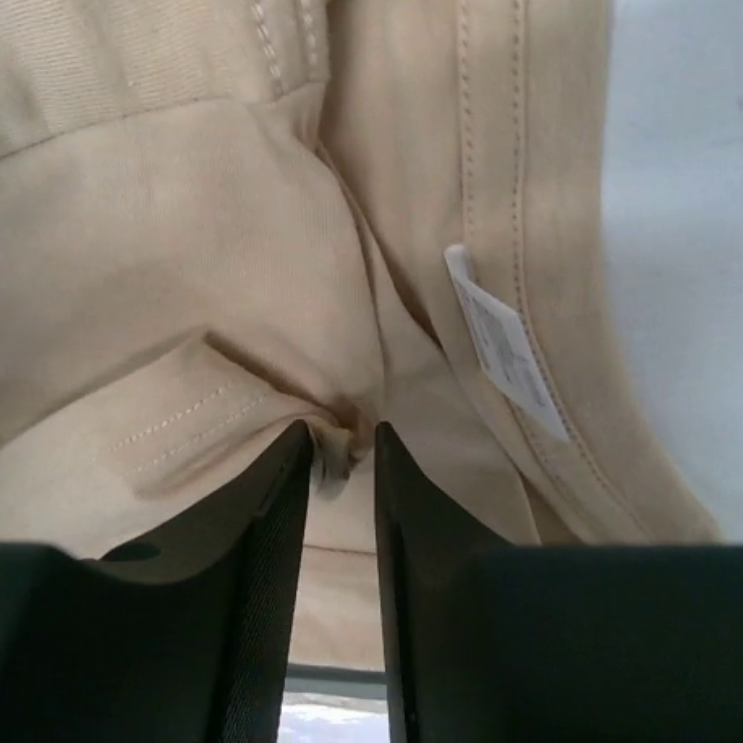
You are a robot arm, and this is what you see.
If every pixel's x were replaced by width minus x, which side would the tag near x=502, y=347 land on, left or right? left
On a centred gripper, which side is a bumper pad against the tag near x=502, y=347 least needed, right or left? left
